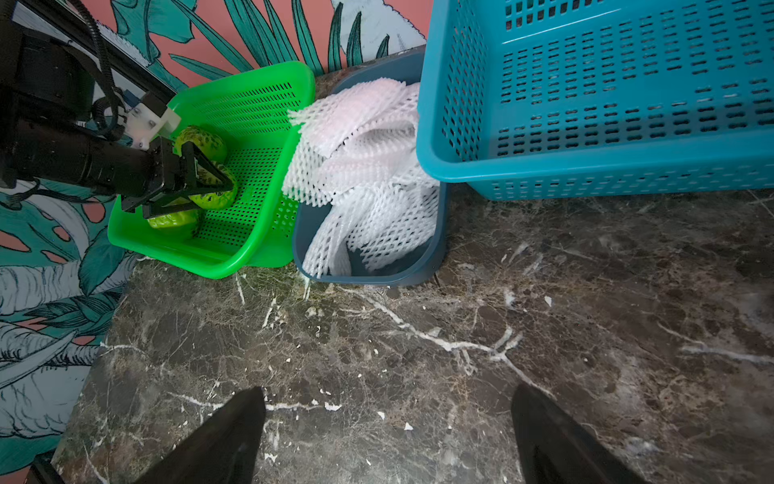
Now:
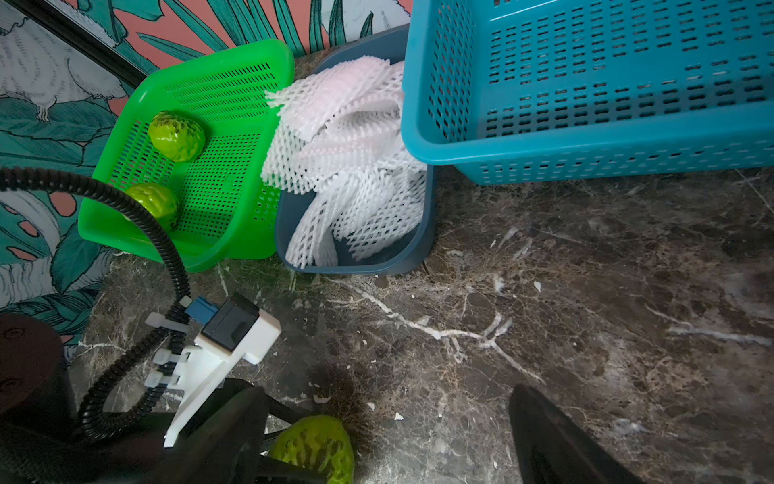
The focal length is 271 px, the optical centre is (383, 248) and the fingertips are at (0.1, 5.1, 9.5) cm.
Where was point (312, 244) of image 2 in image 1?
[328, 255]
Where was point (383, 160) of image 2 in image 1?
[398, 176]
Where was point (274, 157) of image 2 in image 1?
[294, 171]
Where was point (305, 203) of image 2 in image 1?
[322, 215]
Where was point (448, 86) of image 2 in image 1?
[461, 106]
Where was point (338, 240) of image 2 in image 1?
[352, 251]
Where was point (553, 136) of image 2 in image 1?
[564, 156]
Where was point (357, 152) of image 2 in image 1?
[373, 169]
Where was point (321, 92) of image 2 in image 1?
[341, 111]
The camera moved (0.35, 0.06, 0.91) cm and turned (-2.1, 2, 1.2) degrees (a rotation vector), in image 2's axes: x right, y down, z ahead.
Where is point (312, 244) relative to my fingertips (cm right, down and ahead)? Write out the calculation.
Match in image 1: (328, 255)
Lens distortion: small
With the camera's turn undone = (328, 255) rotated by (2.1, -2, -1.2) degrees = (318, 246)
Disparity in x = 318 − 312 = 6 px, too small to triangulate
Estimated depth ≈ 24.7 cm
Right of the camera = (x − centre x) × depth / focal length = (312 − 383) × 24.7 / 271 = -6.5 cm
Down from the camera = (y − centre y) × depth / focal length = (244 − 248) × 24.7 / 271 = -0.4 cm
Offset = (right, down, depth) − fingertips = (-6.5, -0.4, 24.7) − (0.1, 5.1, 9.5) = (-6.6, -5.5, 15.2) cm
Is that point where the fingertips would close? no
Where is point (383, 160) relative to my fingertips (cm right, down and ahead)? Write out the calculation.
Match in image 1: (398, 176)
Lens distortion: small
With the camera's turn undone = (398, 176) rotated by (2.1, -2, -1.2) degrees = (387, 165)
Disparity in y = 165 − 160 = 5 px, too small to triangulate
Estimated depth ≈ 22.6 cm
Right of the camera ≈ 0.0 cm
Down from the camera ≈ -6.8 cm
Offset = (right, down, depth) − fingertips = (0.0, -6.8, 22.6) − (0.1, 5.1, 9.5) = (-0.1, -11.9, 13.1) cm
Is that point where the fingertips would close? no
